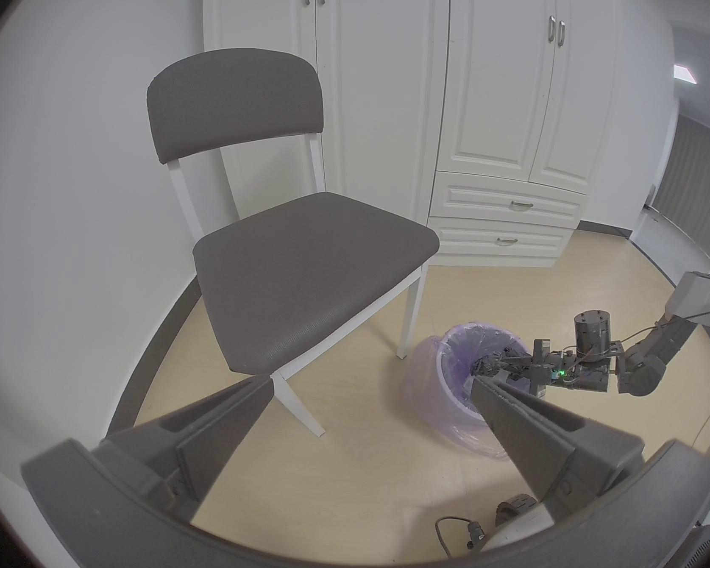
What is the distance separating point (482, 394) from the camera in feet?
0.261

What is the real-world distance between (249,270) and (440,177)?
0.704 meters

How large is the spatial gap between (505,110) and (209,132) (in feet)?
2.821

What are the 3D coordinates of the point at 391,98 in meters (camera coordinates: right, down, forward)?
(0.106, -0.575, 0.543)

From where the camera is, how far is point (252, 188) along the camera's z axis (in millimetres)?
770

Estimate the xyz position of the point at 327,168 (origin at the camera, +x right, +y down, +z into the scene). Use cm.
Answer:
(-10.4, -41.0, 72.2)

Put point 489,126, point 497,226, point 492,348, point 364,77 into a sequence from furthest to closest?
point 497,226
point 489,126
point 364,77
point 492,348

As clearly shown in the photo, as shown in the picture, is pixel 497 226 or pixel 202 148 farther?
pixel 497 226

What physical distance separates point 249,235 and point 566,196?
46.71 inches

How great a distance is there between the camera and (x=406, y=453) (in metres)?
0.465

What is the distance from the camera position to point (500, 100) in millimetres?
489

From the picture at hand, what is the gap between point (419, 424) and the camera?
51.8 cm

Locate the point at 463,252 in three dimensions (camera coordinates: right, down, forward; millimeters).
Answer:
(492, -142, 927)

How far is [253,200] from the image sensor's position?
2.643 ft

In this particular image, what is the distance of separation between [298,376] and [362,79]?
3.056 ft

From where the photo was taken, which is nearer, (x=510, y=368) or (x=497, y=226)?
(x=510, y=368)

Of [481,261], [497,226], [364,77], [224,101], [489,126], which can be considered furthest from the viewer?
[481,261]

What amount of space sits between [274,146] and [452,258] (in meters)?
0.878

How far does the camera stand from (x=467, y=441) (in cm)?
35.9

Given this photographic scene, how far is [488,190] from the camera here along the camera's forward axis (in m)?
0.709

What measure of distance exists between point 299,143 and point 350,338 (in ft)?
2.269

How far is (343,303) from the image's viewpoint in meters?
0.269

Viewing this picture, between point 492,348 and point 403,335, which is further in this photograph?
point 403,335
